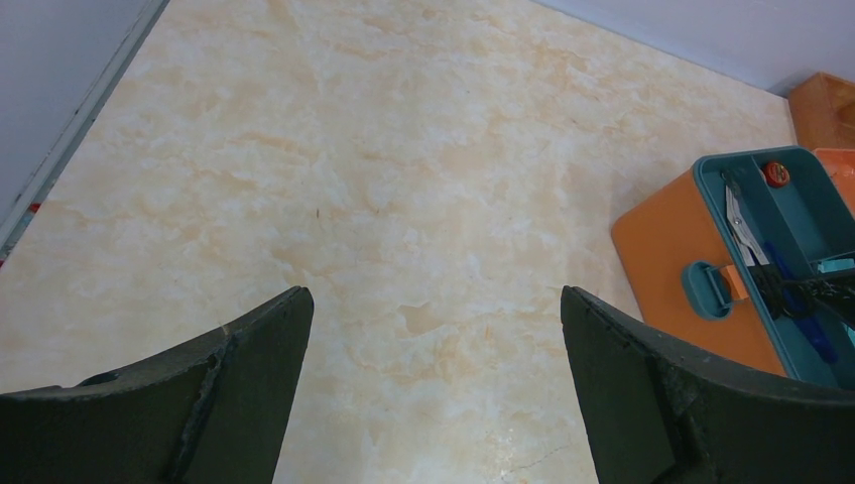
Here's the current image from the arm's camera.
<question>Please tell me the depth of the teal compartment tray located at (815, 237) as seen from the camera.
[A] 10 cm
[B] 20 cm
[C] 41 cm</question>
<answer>[C]</answer>
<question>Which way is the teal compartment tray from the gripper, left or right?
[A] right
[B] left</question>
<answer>[A]</answer>
